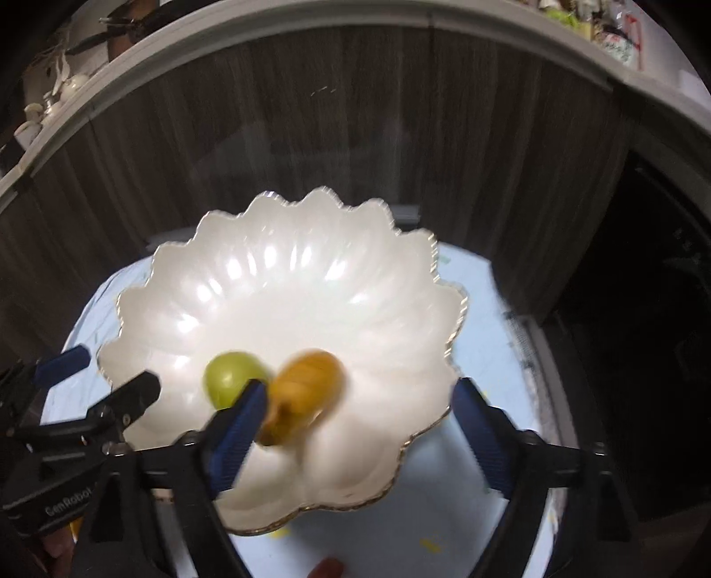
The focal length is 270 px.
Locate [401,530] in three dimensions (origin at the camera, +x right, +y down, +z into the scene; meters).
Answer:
(0.027, 0.143, 0.130)

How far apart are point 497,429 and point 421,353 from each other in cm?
10.5

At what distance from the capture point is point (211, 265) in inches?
9.90

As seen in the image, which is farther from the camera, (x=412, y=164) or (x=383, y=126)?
(x=412, y=164)

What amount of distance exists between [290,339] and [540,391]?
751 millimetres

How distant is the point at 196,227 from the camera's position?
451 mm

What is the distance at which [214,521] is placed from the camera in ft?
0.136

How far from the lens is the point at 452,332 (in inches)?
6.24

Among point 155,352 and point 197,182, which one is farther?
point 197,182

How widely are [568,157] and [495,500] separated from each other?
20.89 inches

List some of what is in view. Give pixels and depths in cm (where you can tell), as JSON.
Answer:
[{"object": "white scalloped bowl", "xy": [310, 230], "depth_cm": 26.2}, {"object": "small reddish-brown fruit", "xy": [326, 569]}, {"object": "light blue patterned cloth", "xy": [480, 302], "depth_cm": 23.4}, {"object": "green round fruit", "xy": [230, 375], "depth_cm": 15.7}, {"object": "yellow-brown oval fruit", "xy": [306, 391], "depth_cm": 15.2}]

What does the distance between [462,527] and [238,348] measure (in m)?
0.224

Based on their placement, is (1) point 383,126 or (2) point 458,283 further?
(1) point 383,126

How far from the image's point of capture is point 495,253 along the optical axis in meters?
0.525

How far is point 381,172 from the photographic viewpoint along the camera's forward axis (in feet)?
1.297

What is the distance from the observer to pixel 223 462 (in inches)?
2.67

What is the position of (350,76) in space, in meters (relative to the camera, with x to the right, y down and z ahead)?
(-0.012, -0.309, 0.274)

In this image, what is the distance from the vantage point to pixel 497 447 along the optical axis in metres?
0.069
